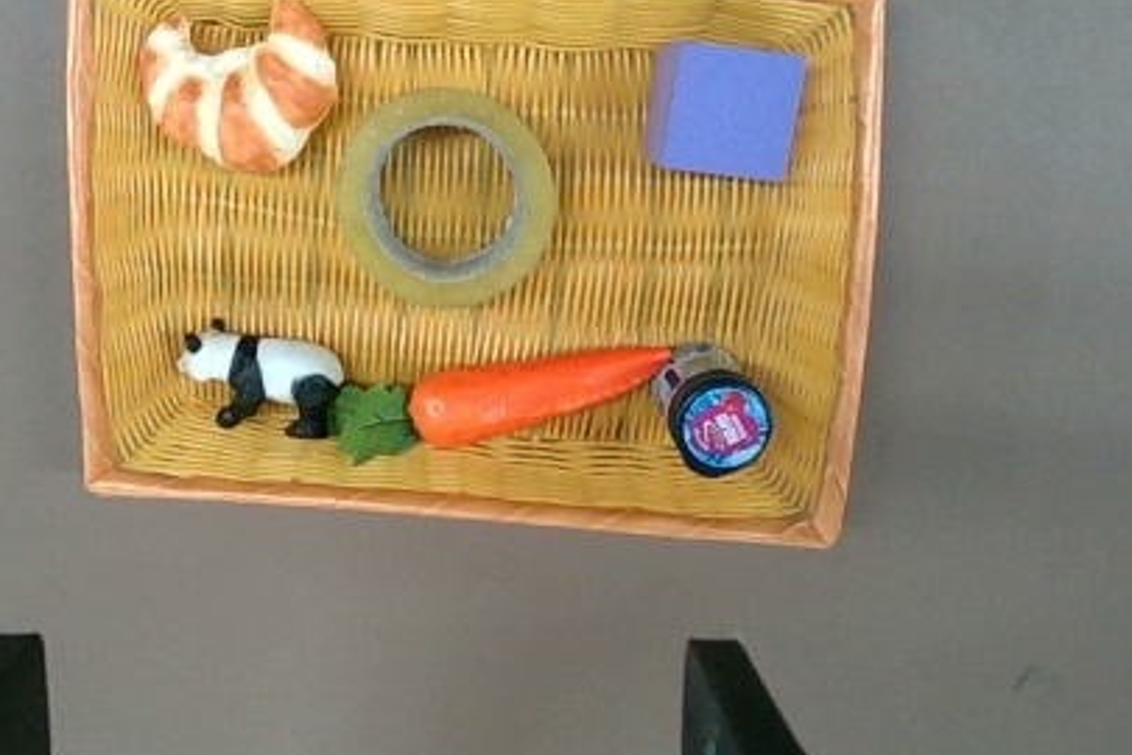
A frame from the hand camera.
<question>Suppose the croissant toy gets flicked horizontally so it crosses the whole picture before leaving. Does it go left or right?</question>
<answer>Right.</answer>
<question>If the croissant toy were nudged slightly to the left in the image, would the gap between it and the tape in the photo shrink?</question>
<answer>No.</answer>
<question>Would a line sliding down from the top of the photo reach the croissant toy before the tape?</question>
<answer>Yes.</answer>
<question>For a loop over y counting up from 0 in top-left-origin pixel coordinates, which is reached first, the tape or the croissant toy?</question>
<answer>The croissant toy.</answer>
